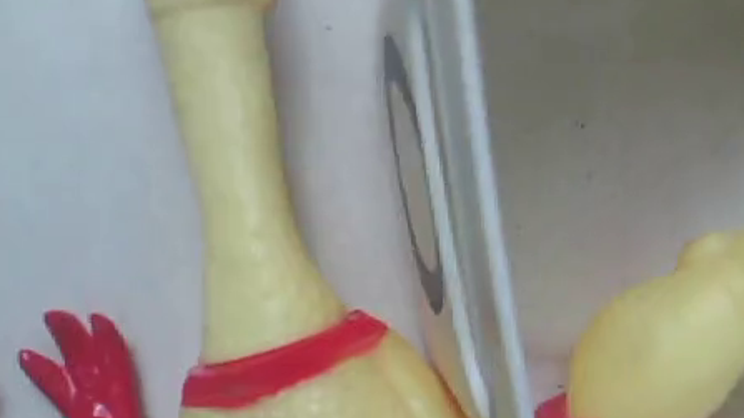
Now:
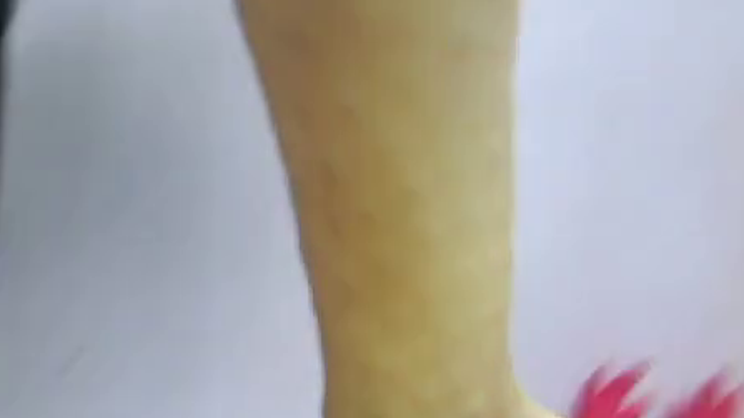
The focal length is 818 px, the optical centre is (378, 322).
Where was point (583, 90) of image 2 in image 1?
out of view
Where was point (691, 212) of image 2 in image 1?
out of view
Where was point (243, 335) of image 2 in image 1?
out of view
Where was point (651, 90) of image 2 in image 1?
out of view
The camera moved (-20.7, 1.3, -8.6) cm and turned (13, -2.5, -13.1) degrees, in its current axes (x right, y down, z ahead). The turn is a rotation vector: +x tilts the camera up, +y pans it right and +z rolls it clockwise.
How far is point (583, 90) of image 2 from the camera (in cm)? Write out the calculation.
Match in image 1: out of view, so can't triangulate
Depth: about 32.0 cm
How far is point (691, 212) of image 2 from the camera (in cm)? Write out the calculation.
Match in image 1: out of view, so can't triangulate
Depth: about 31.7 cm
